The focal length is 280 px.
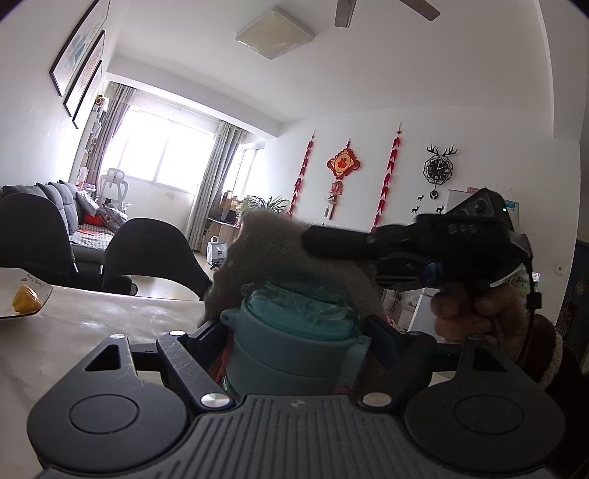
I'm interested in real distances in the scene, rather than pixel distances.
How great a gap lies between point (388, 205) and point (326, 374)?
9.245ft

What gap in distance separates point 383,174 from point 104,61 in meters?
3.423

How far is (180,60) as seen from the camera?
2662 millimetres

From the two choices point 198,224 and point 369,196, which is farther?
point 198,224

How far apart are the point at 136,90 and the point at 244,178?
8.903 ft

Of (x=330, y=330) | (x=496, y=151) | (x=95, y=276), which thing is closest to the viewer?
(x=330, y=330)

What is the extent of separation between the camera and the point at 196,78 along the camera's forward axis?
317.3 cm

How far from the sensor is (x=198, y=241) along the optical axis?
5.065 m

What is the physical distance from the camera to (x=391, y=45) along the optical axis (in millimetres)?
1704

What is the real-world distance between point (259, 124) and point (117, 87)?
2696 millimetres

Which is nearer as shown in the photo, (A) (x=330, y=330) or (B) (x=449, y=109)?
(A) (x=330, y=330)

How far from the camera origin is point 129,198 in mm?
4139

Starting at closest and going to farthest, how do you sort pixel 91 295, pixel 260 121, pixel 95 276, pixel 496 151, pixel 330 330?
pixel 330 330 → pixel 91 295 → pixel 95 276 → pixel 496 151 → pixel 260 121

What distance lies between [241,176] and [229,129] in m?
1.027

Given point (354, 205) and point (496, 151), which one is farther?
point (354, 205)

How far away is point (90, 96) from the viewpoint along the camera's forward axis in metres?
2.063

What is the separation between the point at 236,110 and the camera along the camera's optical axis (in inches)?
150.95

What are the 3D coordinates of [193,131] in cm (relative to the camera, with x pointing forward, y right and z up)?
(451.0, -192.2, 232.7)

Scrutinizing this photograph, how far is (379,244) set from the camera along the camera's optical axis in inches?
6.07

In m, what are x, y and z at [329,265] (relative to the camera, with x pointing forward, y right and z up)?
(0.154, 0.019, -0.006)

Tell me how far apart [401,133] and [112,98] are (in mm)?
4521

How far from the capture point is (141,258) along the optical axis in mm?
977

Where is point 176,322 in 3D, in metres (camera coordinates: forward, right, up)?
(0.432, -0.205, -0.114)
